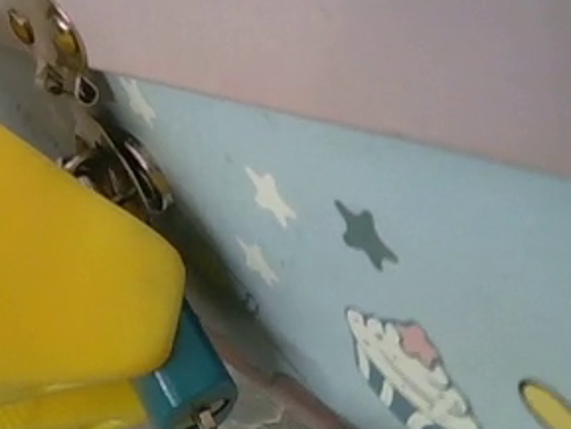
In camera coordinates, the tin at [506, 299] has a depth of 5cm.
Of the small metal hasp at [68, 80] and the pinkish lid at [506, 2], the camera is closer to the pinkish lid.
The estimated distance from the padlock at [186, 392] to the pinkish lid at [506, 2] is 7cm.
